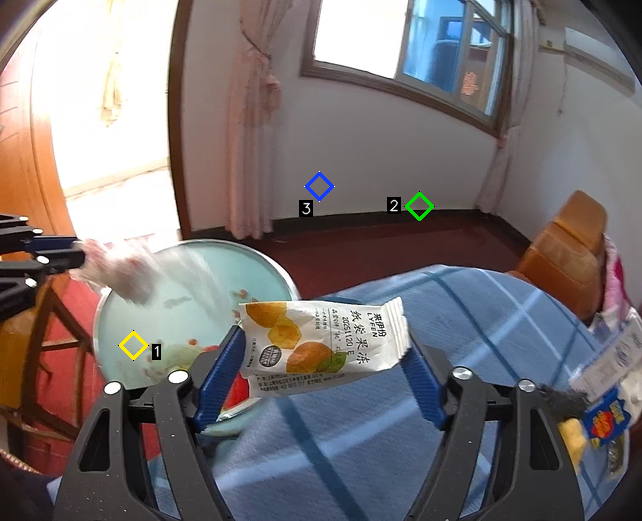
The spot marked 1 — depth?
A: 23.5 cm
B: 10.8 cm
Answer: A
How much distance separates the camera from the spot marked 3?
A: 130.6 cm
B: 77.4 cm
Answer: A
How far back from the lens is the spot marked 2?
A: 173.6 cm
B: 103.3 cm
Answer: A
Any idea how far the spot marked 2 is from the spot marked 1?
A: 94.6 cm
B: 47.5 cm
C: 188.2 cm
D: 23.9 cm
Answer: C
